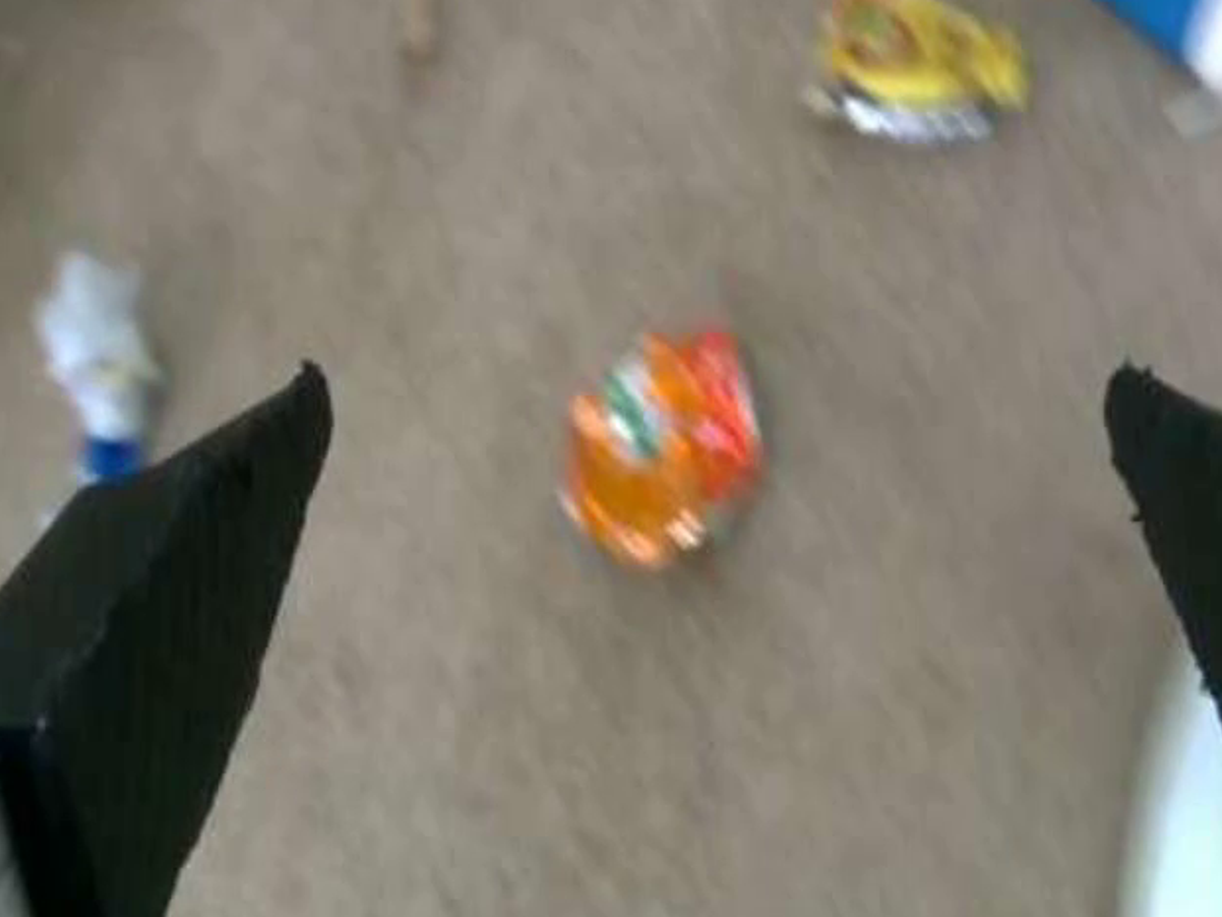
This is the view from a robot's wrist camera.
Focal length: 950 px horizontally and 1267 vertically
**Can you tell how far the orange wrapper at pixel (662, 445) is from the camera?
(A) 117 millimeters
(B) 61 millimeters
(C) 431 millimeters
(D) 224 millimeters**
(C) 431 millimeters

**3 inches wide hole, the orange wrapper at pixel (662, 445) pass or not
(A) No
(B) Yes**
(A) No

